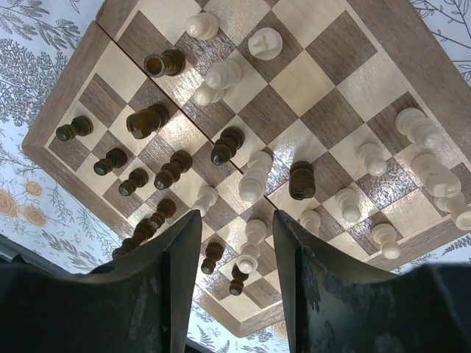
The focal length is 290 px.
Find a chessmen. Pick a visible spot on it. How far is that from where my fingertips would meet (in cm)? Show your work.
Where the fingertips would meet: at (235, 217), depth ≈ 14.9 cm
Chessmen: at (81, 126), depth ≈ 22.2 cm
Forward = object depth − fingertip depth = 22.2 − 14.9 = 7.3 cm
Right of the fingertips ≈ -12.0 cm
Down from the fingertips ≈ -6.0 cm
Total distance = √(forward² + right² + down²) = √(7.3² + (-12.0)² + (-6.0)²) = 15.3 cm
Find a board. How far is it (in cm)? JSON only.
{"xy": [334, 91], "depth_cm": 18.3}
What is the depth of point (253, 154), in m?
0.211
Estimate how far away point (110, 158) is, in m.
0.226
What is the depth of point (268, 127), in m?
0.201
